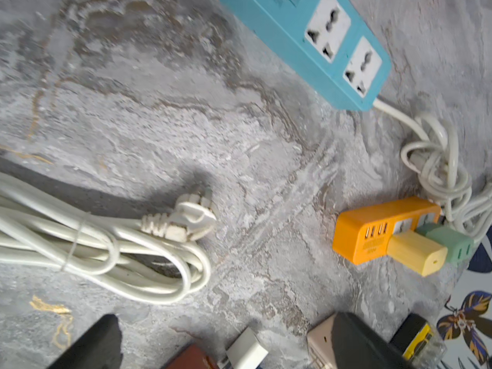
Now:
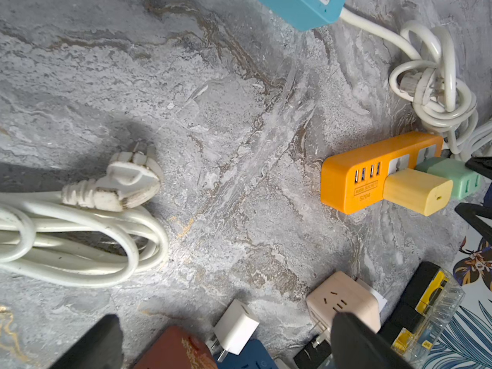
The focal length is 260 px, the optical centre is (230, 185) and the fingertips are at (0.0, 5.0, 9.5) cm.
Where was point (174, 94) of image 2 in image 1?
[233, 149]
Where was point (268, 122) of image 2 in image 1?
[300, 177]
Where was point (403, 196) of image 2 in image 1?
[405, 256]
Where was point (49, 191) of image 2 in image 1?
[130, 218]
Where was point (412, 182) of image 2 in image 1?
[413, 244]
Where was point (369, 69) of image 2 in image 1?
[385, 142]
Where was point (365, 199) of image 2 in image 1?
[371, 253]
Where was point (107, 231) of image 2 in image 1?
[172, 258]
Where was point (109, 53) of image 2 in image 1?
[192, 114]
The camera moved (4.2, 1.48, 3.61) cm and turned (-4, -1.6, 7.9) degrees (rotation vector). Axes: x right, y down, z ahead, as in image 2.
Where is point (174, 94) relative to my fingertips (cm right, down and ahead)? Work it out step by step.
Match in image 1: (233, 149)
Lens distortion: small
Without the rotation = (233, 149) rotated by (4, 1.6, -7.9) degrees = (234, 130)
Parallax in x = 234 - 174 = 60 px
Pixels from centre = 234 - 230 = 4 px
Depth = (focal length * move right - pixels from centre * move ahead) / parallax = (260 * 4.2 - 4 * 3.61) / 60 = (1092 - 14.44) / 60 = 1077.56 / 60 = 18.0 cm
Right of the camera ~ -3.8 cm
Down from the camera ~ -5.8 cm
From the fingertips = (right, down, depth) - fingertips = (-3.8, -5.8, 18.0) - (0.0, 5.0, 9.5) = (-3.8, -10.8, 8.5) cm
Between the fingers? no
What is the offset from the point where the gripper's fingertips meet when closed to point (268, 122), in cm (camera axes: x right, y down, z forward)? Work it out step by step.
Match in image 1: (300, 177)
Lens distortion: small
Without the rotation = (300, 177) rotated by (4, 1.6, -7.9) degrees = (305, 148)
Parallax in x = 305 - 268 = 37 px
Pixels from centre = 305 - 230 = 75 px
Depth = (focal length * move right - pixels from centre * move ahead) / parallax = (260 * 4.2 - 75 * 3.61) / 37 = (1092 - 270.75) / 37 = 821.25 / 37 = 22.2 cm
Right of the camera ~ 3.3 cm
Down from the camera ~ -5.0 cm
From the fingertips = (right, down, depth) - fingertips = (3.3, -5.0, 22.2) - (0.0, 5.0, 9.5) = (3.3, -10.0, 12.7) cm
Between the fingers? no
